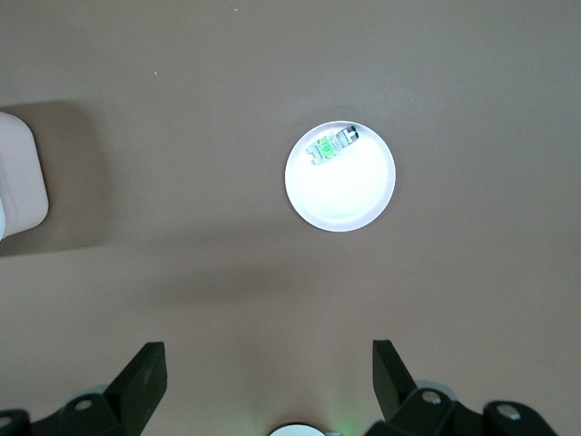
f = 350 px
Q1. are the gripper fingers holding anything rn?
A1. No, there's nothing between the fingers.

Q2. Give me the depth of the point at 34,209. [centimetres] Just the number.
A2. 57.5

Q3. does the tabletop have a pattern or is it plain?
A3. It's a plain grey-brown surface with a few tiny white specks.

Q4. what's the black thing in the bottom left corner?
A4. a gripper finger

